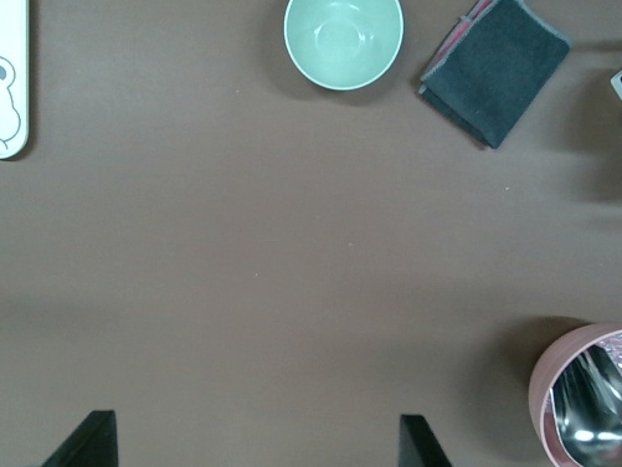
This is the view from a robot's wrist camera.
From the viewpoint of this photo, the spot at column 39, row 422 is 22.9 inches away.
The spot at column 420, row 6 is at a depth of 21.0 inches.
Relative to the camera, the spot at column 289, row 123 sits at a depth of 21.5 inches.
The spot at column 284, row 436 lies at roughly 23.6 inches from the camera.
